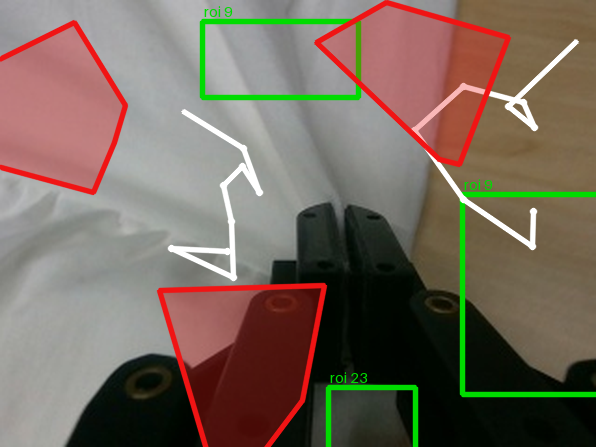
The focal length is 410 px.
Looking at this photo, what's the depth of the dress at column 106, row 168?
Estimated at 13.1 cm.
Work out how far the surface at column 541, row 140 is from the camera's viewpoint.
Depth: 12.8 cm.
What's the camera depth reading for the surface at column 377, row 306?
7.7 cm from the camera.
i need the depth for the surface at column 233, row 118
13.0 cm, roughly.
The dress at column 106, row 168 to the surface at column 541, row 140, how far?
Close to 14.0 cm.
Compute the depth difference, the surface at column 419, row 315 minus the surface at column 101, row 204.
-5.6 cm, approximately.
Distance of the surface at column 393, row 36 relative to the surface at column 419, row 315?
Somewhere around 11.5 cm.
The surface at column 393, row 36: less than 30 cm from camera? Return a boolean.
true
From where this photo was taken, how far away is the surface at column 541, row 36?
15.0 cm, roughly.
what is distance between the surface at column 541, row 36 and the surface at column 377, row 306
approx 13.6 cm
